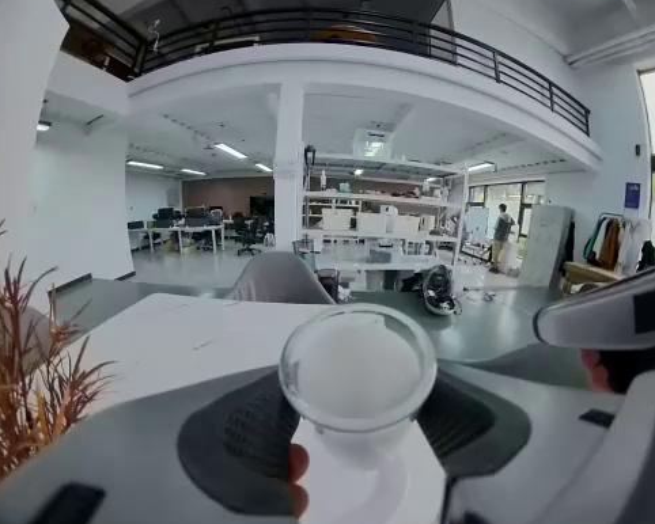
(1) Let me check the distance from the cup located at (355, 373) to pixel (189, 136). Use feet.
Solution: approximately 17 ft
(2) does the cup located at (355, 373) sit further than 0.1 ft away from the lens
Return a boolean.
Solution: true
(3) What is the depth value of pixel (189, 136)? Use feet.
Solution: approximately 11 ft
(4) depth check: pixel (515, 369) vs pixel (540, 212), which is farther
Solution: pixel (540, 212)
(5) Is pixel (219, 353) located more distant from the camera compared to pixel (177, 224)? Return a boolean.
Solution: false
